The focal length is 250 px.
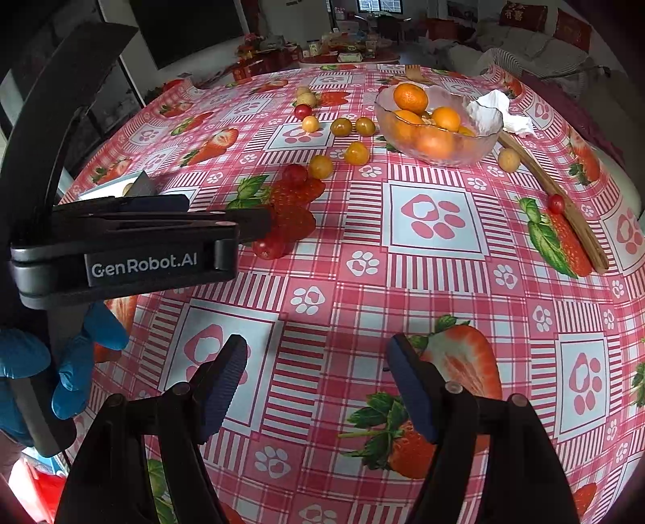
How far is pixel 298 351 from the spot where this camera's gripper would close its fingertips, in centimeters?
1.2

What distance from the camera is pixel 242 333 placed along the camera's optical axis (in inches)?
5.52

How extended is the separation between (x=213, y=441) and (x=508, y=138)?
0.399 metres

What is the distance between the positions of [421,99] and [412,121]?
0.126ft

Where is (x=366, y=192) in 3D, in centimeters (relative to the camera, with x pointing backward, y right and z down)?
(-18.3, 3.9, -6.5)

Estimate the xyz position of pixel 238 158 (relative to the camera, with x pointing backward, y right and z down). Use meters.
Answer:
(-0.244, -0.087, -0.130)

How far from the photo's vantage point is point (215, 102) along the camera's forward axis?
40.8cm

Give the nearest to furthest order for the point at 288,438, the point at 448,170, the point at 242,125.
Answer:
the point at 288,438 < the point at 448,170 < the point at 242,125

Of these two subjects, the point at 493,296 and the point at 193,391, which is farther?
the point at 493,296

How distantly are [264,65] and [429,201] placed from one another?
342.6cm

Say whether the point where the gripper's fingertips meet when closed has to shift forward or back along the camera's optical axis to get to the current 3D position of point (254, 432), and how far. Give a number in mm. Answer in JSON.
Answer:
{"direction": "back", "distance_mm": 20}

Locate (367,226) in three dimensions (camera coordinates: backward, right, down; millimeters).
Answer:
(-165, 35, -33)

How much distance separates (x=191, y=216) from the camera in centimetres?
8.4

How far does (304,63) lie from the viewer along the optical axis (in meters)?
1.276

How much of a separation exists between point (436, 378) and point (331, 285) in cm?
8.4

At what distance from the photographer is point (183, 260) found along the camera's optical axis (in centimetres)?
7.1

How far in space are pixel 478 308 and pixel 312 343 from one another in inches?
3.93

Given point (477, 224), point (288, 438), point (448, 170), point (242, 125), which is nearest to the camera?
point (288, 438)

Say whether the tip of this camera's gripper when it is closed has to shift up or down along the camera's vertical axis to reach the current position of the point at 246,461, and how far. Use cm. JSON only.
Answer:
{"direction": "down", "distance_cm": 6.3}

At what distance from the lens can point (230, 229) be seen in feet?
0.255

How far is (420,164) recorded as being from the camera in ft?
0.640

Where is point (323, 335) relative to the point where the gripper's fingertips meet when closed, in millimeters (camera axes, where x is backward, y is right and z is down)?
(-3, 3, -4)

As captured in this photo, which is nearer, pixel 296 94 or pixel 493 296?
pixel 493 296

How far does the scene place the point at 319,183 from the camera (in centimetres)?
19.7

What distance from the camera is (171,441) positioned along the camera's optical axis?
48 millimetres

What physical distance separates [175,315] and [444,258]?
0.186 metres
